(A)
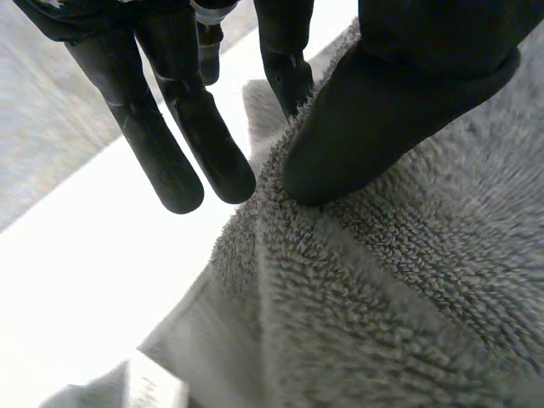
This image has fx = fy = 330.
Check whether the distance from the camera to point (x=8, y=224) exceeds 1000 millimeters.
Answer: No
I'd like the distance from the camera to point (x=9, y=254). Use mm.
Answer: Approx. 403 millimeters
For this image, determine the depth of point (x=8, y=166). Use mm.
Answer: Approx. 487 millimeters
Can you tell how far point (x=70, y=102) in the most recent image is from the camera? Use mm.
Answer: Approx. 525 millimeters
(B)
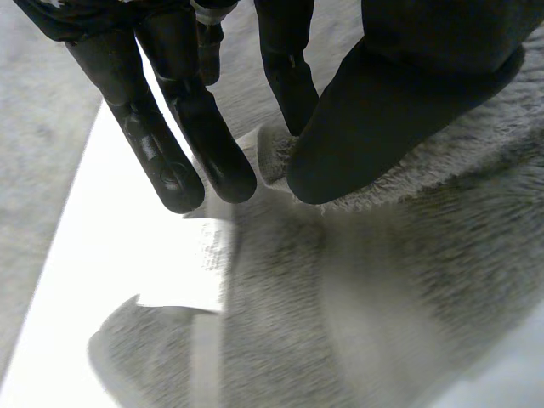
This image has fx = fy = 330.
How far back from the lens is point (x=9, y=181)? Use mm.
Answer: Approx. 556 millimeters
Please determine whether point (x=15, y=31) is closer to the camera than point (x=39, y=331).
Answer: No
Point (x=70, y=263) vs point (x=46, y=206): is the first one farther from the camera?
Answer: No
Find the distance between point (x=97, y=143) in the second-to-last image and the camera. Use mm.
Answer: Approx. 562 millimeters
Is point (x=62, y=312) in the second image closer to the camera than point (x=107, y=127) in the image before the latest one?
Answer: Yes
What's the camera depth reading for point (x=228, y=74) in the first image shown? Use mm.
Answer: Approx. 532 millimeters
